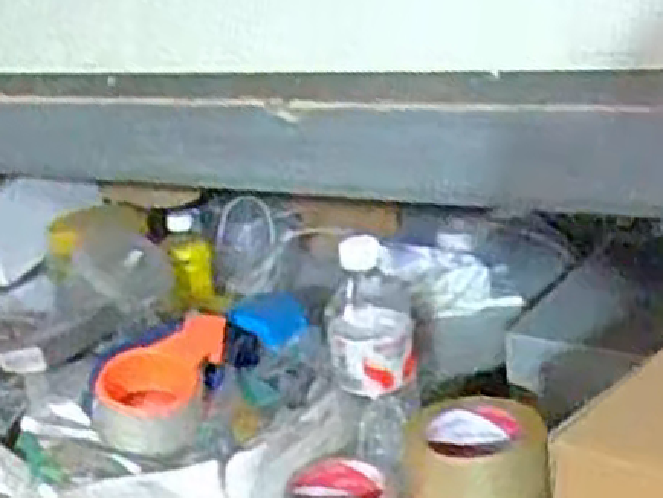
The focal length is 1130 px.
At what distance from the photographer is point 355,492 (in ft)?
3.13

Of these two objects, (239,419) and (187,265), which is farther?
(187,265)

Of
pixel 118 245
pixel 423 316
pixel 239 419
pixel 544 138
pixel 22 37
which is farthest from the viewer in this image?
pixel 423 316

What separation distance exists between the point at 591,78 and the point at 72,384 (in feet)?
1.76

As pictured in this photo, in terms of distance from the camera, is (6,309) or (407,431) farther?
(6,309)

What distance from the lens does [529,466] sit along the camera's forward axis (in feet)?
2.97

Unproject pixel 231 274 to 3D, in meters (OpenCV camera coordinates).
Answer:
(-0.126, 0.031, 1.424)

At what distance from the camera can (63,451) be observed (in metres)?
0.91

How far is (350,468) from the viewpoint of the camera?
0.96 metres

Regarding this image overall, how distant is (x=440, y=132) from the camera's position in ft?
3.00

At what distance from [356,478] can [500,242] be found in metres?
0.58

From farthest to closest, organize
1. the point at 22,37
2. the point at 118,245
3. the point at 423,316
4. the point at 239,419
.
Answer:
the point at 423,316 → the point at 118,245 → the point at 22,37 → the point at 239,419

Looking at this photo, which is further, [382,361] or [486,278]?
[486,278]

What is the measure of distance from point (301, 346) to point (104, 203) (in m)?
0.52

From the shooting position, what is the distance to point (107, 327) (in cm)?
108.1

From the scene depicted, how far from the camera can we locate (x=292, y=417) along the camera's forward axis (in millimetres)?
939

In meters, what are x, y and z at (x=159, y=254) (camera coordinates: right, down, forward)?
(-0.195, 0.006, 1.287)

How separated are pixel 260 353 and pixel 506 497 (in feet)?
0.88

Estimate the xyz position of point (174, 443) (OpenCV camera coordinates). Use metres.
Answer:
(-0.127, 0.158, 0.925)

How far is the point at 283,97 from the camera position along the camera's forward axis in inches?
37.53

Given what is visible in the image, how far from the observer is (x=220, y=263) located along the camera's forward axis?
4.667 feet

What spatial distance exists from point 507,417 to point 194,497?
26.8 centimetres

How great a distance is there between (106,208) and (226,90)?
0.52 metres
